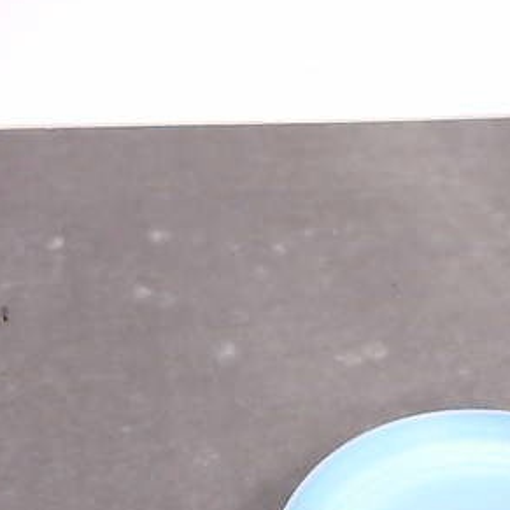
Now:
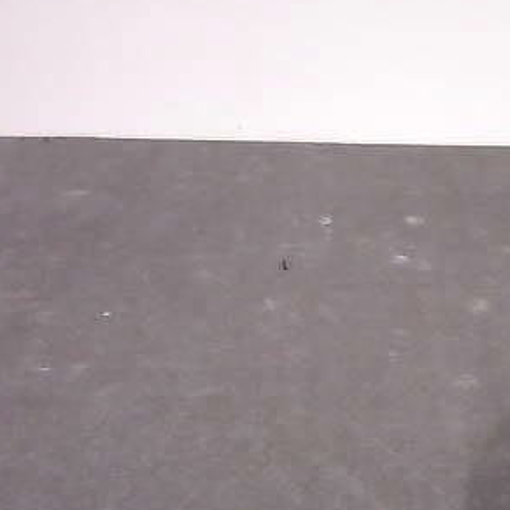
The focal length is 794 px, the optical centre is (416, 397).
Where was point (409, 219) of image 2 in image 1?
[153, 235]
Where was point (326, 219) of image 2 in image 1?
[57, 242]
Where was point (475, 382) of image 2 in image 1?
[216, 457]
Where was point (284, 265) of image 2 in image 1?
[4, 314]
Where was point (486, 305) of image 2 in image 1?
[234, 350]
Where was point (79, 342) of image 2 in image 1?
out of view
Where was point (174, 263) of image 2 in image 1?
out of view
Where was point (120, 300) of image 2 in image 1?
out of view
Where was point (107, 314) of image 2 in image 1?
out of view
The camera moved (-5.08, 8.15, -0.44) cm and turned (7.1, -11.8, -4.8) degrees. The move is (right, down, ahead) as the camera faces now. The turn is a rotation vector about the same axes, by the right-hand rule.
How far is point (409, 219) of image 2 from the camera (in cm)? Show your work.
Match in image 1: (153, 235)
Lens distortion: small
Corrected for the turn = (153, 235) rotated by (-7.1, 11.8, 4.8) degrees = (338, 327)
Shift in y = 327 − 219 = 108 px
Pixels from centre = 327 − 397 = -70 px
Depth = (focal length × move down − pixels from centre × move ahead) ÷ shift = (794 × 8.15 − (-70) × (-0.44)) ÷ 108 = (6471.1 − 30.8) ÷ 108 = 6440.3 ÷ 108 = 59.6 cm
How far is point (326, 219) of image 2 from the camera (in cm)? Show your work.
Match in image 1: (57, 242)
Lens distortion: small
Corrected for the turn = (57, 242) rotated by (-7.1, 11.8, 4.8) degrees = (253, 329)
Shift in y = 329 − 219 = 110 px
Pixels from centre = 329 − 397 = -68 px
Depth = (focal length × move down − pixels from centre × move ahead) ÷ shift = (794 × 8.15 − (-68) × (-0.44)) ÷ 110 = (6471.1 − 29.92) ÷ 110 = 6441.18 ÷ 110 = 58.6 cm
